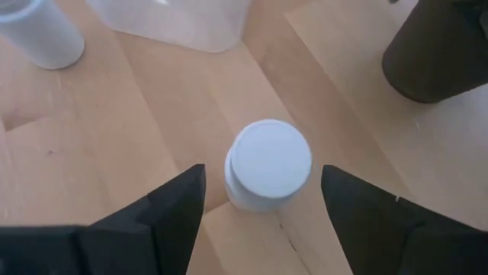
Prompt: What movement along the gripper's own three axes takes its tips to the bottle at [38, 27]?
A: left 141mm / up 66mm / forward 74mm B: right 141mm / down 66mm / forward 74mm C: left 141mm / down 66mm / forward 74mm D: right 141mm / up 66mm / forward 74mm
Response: A

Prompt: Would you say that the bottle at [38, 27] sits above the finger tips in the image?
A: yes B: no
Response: A

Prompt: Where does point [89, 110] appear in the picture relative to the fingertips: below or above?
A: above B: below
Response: A

